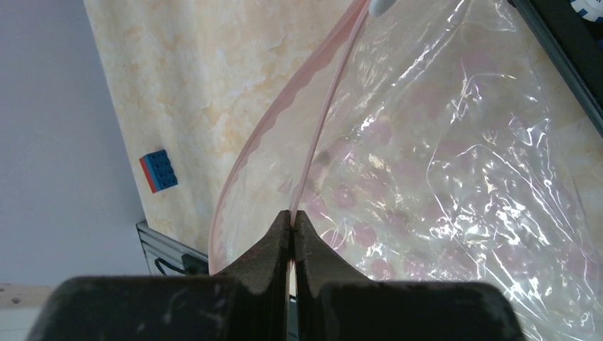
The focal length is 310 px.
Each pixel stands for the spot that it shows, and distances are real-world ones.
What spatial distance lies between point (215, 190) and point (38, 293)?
223 millimetres

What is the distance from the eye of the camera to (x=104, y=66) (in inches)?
22.51

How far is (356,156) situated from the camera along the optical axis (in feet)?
0.93

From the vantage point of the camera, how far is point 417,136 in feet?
0.80

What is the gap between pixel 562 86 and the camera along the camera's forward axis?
0.582 ft

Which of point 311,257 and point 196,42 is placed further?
point 196,42

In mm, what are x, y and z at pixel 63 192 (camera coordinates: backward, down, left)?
(-599, 40, 470)

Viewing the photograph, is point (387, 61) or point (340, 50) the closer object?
point (387, 61)

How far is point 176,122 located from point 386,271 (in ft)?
1.20

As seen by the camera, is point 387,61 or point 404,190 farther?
point 404,190

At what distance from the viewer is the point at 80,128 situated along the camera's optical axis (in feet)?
2.00

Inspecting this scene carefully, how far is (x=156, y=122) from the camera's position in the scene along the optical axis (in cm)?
50.9

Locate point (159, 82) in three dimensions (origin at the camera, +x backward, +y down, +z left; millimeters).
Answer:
(-464, -137, 216)

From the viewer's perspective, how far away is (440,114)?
22.6 centimetres

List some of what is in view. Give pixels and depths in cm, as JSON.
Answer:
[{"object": "table", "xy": [185, 85], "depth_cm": 42.1}, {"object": "zip-top bag", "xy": [455, 177], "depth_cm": 23.2}, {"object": "zipper", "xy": [327, 99], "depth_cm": 28.4}]

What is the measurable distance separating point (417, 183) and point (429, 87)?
0.254 feet

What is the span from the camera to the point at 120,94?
1.851 ft

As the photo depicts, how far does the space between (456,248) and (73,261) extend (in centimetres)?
71.7
